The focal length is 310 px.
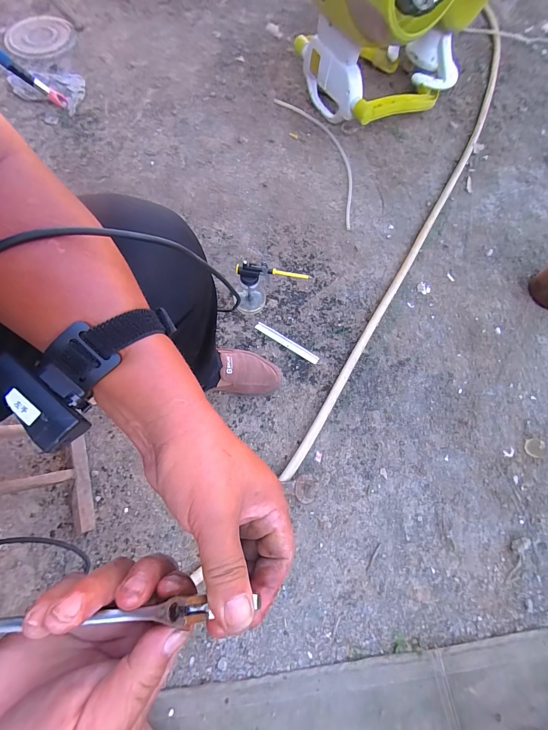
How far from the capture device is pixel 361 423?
704 millimetres

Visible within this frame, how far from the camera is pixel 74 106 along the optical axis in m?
1.093

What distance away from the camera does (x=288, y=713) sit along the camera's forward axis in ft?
1.687

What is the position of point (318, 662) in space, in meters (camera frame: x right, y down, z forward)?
(0.077, 0.517, 0.546)

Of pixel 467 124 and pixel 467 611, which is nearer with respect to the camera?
pixel 467 611

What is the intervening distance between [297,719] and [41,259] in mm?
738

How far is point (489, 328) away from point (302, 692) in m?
0.829

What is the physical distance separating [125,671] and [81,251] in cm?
24.3

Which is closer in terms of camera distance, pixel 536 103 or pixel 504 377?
pixel 504 377

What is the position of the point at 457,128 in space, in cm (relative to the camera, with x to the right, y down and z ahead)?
(53.5, -69.1, 91.5)

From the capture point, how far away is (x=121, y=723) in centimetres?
14.8

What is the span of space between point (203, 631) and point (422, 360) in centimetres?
71.1

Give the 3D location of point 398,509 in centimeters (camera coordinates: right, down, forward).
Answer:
(25.6, 29.6, 64.3)

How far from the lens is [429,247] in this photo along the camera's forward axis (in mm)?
831

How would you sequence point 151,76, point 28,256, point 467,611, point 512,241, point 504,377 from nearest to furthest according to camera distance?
point 28,256, point 467,611, point 504,377, point 512,241, point 151,76

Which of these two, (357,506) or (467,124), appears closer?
(357,506)

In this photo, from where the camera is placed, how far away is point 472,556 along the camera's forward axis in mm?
613

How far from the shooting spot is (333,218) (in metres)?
0.881

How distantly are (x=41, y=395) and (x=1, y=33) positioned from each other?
1.898 metres

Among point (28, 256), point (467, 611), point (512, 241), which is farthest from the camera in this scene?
point (512, 241)

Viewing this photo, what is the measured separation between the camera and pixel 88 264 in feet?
0.703

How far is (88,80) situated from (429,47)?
116.2 centimetres

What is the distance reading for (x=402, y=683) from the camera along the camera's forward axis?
53.4cm
